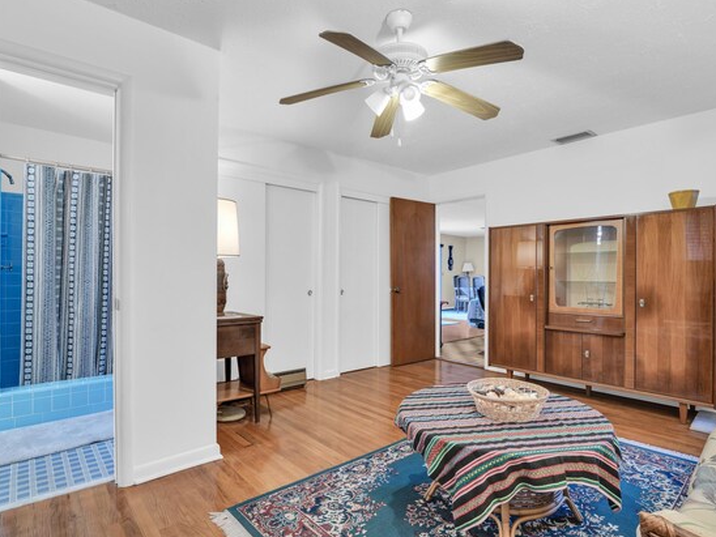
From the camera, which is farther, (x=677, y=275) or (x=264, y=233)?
(x=264, y=233)

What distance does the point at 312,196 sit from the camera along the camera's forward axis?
4.32m

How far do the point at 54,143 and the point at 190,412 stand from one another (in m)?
2.82

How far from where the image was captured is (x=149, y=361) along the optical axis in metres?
2.16

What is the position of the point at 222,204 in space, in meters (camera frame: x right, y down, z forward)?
(-0.92, -0.44, 2.78)

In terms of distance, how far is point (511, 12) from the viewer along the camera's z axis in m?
1.98

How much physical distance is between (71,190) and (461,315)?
927 centimetres

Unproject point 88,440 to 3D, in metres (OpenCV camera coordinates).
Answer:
(-1.79, 1.15, 2.72)

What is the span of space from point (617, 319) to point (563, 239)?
0.85 meters

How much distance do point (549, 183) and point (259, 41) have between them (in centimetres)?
313

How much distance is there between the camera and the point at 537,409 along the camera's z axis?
5.49ft

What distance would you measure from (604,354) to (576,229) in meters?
1.12

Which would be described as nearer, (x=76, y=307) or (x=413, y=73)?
(x=413, y=73)

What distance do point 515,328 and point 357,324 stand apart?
1705mm

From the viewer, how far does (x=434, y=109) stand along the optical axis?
10.5 feet

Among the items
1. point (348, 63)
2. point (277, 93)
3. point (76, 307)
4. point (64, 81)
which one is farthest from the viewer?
point (76, 307)

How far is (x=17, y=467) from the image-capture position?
2.33 metres

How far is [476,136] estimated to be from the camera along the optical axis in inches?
149

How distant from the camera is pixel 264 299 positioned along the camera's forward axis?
3.91 m

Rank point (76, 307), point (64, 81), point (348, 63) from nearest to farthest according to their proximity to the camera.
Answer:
1. point (64, 81)
2. point (348, 63)
3. point (76, 307)

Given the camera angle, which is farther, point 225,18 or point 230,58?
point 230,58

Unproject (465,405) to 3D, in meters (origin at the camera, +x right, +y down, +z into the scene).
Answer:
(0.51, 0.64, 1.87)

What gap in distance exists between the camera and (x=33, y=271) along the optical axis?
3380 mm
